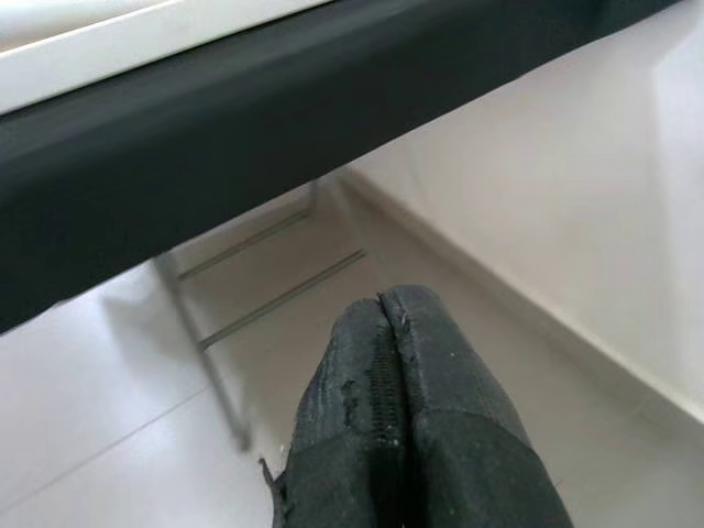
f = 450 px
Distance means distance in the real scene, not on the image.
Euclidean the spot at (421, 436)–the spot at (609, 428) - 95cm
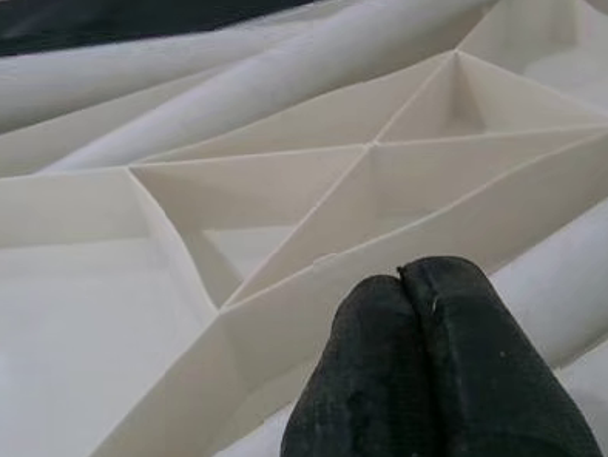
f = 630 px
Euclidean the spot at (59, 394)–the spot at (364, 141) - 15cm
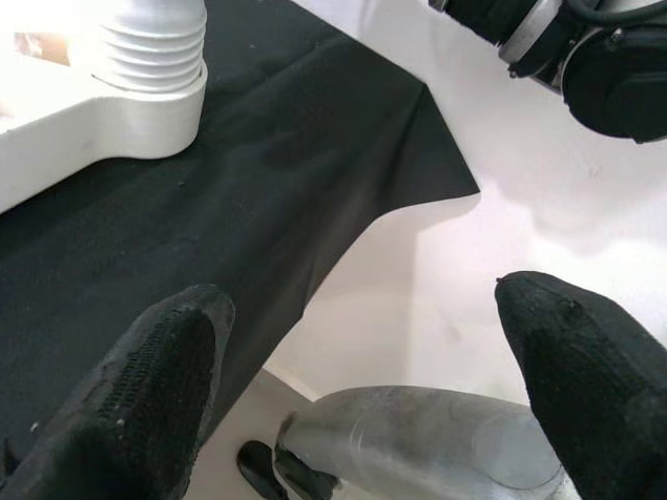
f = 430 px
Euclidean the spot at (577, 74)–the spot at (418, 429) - 26cm
